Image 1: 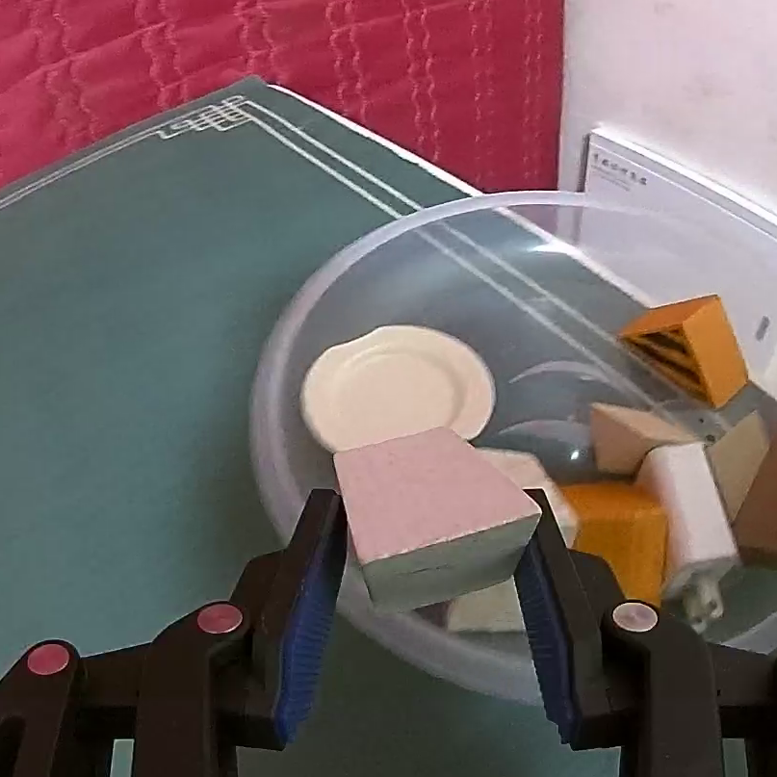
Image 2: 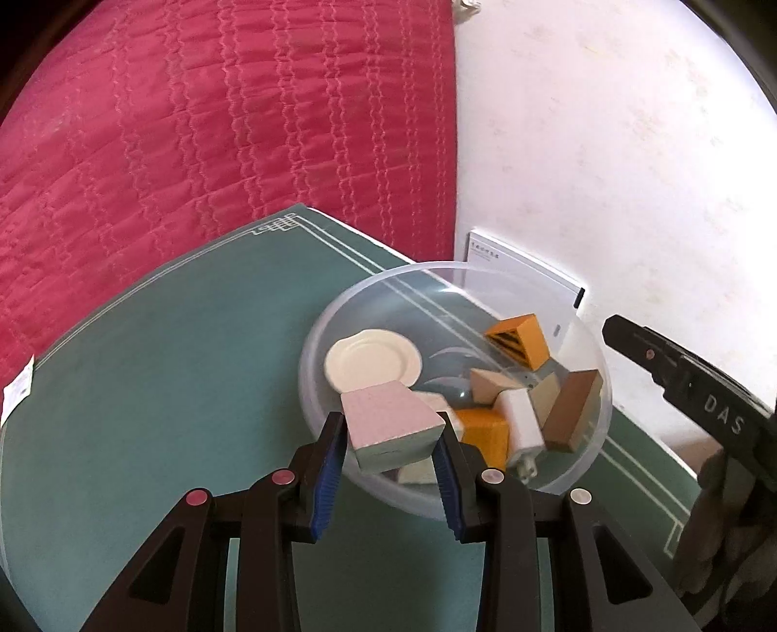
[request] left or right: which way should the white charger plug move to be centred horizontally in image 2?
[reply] left
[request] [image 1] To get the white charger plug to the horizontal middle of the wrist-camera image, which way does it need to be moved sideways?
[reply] left
